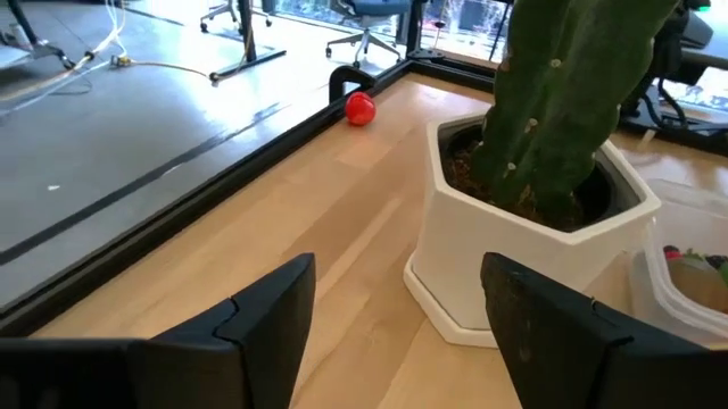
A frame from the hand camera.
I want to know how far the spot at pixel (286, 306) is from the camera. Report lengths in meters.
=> approximately 0.078 m
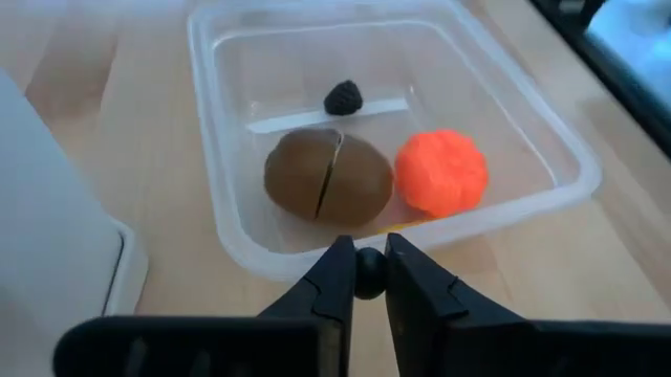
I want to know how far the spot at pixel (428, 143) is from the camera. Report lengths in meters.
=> approximately 0.187 m
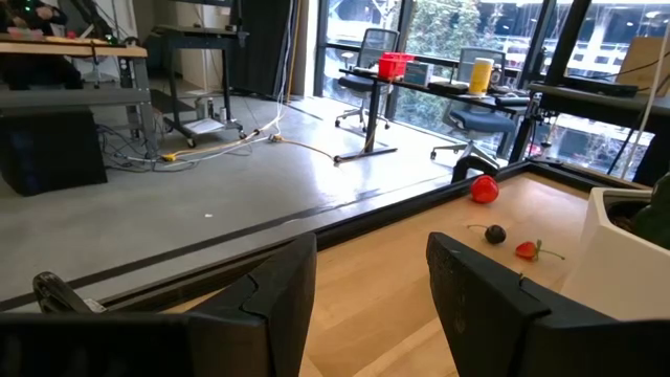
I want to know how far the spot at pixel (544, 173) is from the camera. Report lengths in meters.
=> approximately 0.693 m
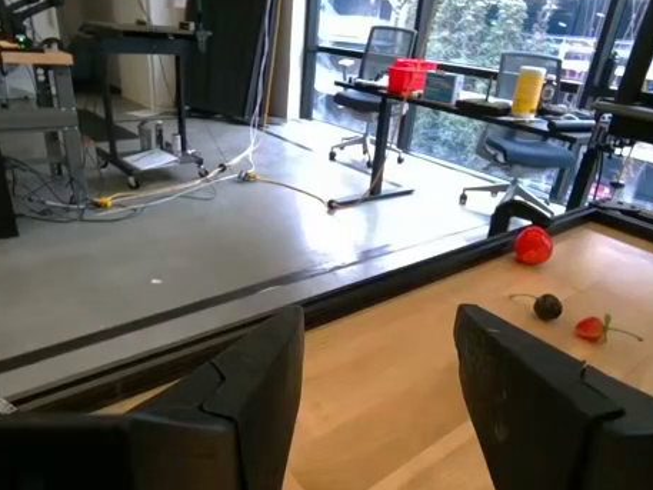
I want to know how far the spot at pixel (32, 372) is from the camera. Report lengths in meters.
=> approximately 1.315 m
